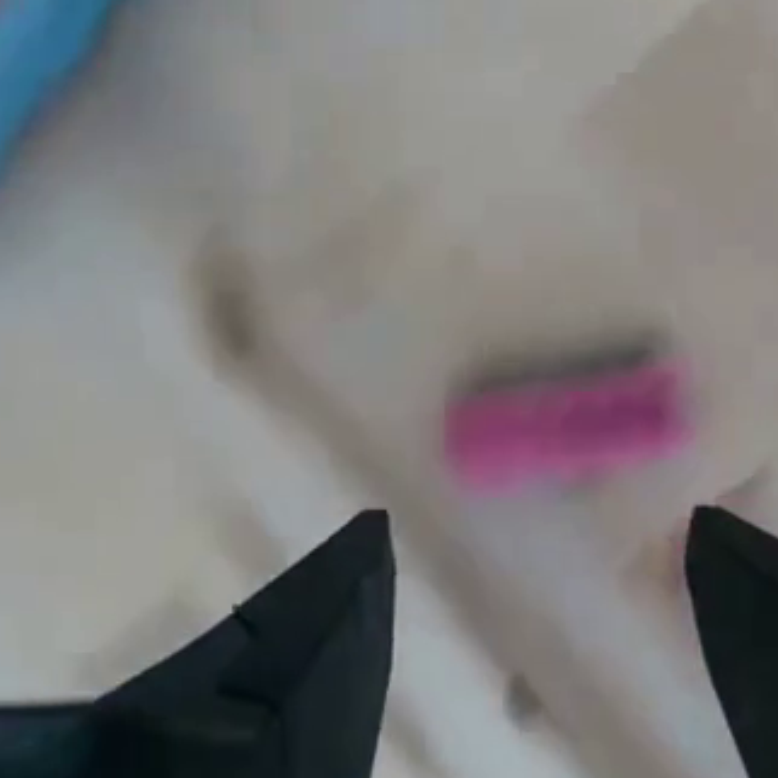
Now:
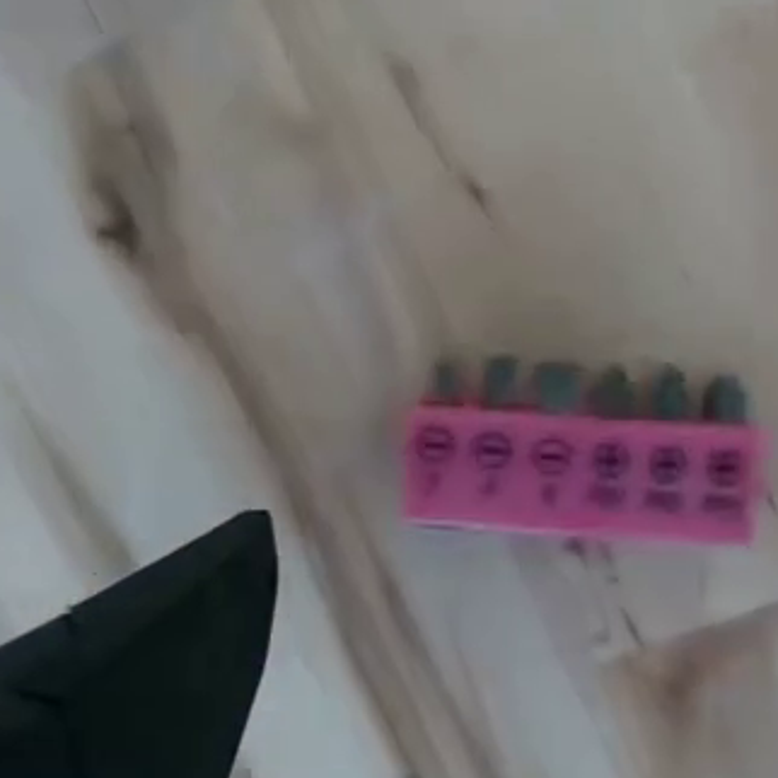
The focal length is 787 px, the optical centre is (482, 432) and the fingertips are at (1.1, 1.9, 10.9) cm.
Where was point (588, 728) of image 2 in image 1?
[633, 618]
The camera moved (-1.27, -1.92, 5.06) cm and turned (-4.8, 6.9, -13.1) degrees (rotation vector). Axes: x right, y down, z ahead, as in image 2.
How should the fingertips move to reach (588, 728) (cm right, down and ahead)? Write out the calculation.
Same point in image 1: (633, 618)
Lens distortion: small
Corrected for the turn = (633, 618) rotated by (4.8, -6.9, 13.1) degrees = (498, 566)
Parallax in y = 566 - 728 = -162 px
Pixels from centre = 566 - 432 = 134 px
Depth = (focal length * move down - pixels from centre * move ahead) / parallax = (787 * (-1.92) - 134 * 5.06) / (-162) = (-1511.04 - 678.04) / (-162) = -2189.08 / (-162) = 13.5 cm
Right of the camera = (x - centre x) * depth / focal length = (588 - 482) * 13.5 / 787 = 1.8 cm
Down from the camera = (y - centre y) * depth / focal length = (728 - 432) * 13.5 / 787 = 5.1 cm
From the fingertips = (right, down, depth) - fingertips = (1.8, 5.1, 13.5) - (1.1, 1.9, 10.9) = (0.7, 3.2, 2.6) cm
Between the fingers? no
